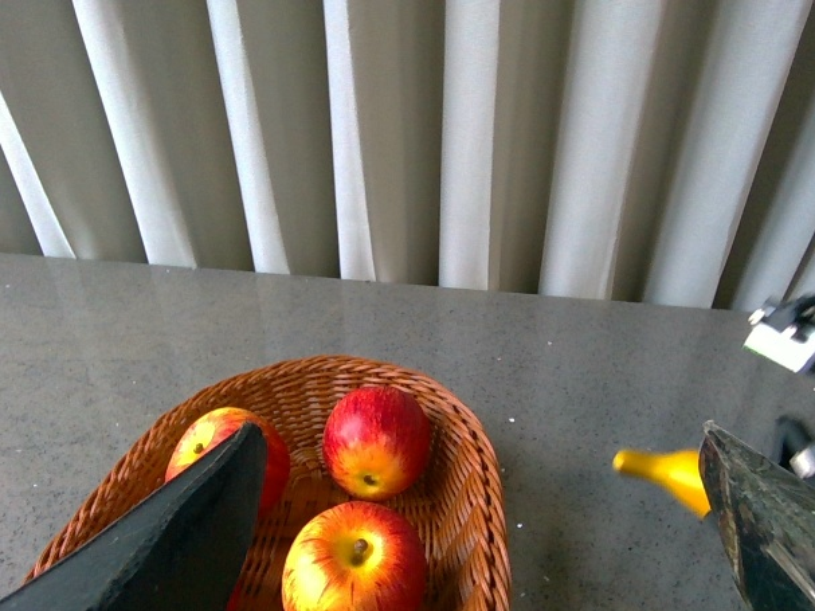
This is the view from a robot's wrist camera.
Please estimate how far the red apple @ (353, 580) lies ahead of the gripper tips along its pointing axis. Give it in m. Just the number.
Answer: 0.078
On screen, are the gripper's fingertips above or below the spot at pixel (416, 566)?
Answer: above
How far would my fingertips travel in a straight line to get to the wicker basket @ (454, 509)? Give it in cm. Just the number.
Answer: 25.2
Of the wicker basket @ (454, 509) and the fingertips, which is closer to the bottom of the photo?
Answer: the wicker basket @ (454, 509)
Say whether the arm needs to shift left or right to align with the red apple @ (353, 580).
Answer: left
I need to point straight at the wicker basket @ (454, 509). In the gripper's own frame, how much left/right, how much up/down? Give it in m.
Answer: right by 0.008; down by 0.197
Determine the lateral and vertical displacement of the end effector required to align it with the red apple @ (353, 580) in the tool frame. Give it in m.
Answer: left by 0.043; down by 0.155
